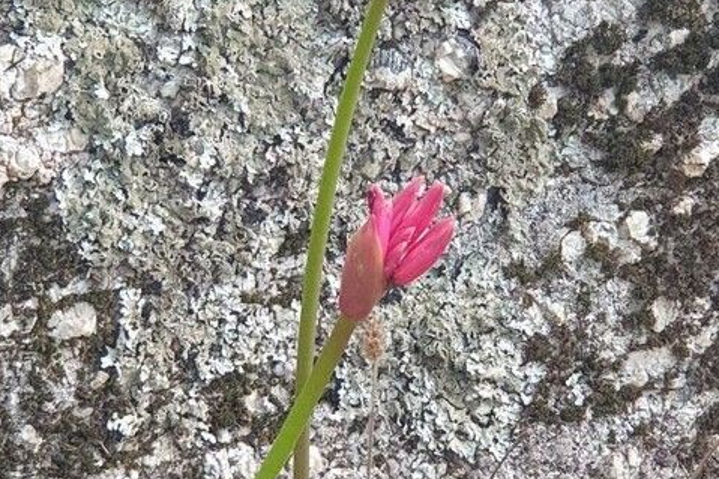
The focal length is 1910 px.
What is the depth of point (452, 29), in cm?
132.4
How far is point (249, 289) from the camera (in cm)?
132.2
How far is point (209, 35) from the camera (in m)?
1.280
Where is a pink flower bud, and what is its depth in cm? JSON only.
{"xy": [394, 245], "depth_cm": 102.3}
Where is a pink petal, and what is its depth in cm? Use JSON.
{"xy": [425, 253], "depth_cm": 101.7}
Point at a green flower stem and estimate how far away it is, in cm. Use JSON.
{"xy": [306, 335], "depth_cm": 112.7}
